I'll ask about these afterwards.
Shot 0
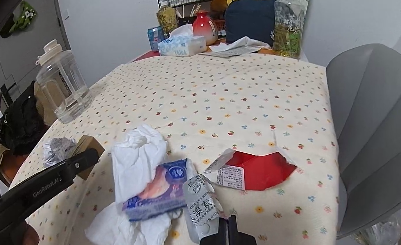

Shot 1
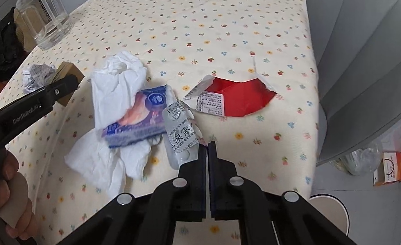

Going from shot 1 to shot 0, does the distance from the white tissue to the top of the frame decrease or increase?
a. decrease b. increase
b. increase
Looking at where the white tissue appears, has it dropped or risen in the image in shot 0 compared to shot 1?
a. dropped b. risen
a. dropped
